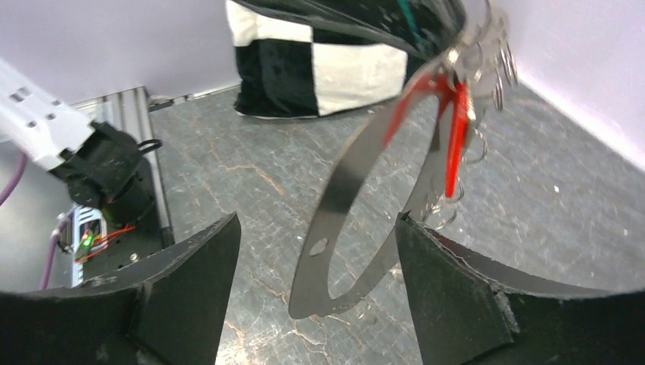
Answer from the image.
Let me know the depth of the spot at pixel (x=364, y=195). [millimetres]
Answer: around 498 millimetres
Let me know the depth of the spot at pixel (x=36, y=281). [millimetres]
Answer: around 423 millimetres
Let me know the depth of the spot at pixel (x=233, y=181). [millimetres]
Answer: around 519 millimetres
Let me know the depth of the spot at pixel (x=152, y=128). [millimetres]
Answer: around 598 millimetres
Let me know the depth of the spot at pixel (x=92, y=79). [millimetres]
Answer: around 623 millimetres
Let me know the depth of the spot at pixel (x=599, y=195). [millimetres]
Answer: around 493 millimetres
